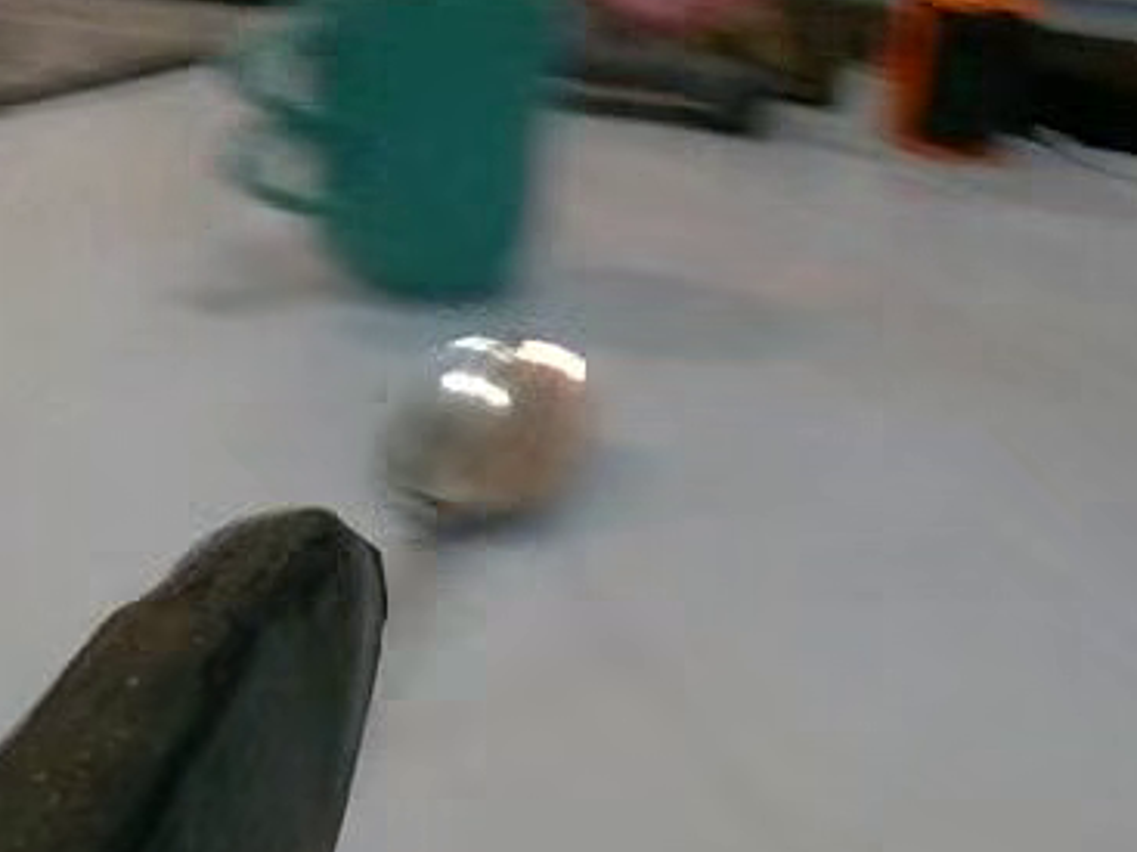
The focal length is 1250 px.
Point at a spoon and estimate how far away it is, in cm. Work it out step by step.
Position in the image: (481, 419)
Edges: (388, 430), (587, 430)
Size in the image = 587 - 388 = 199 px
Physical size ≈ 4.7 cm
Depth = focal length * physical size / size in the image = 1250 * 4.7 / 199 = 29.5 cm
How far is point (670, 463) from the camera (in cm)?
30.9
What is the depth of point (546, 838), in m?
0.19
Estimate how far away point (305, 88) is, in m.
0.36
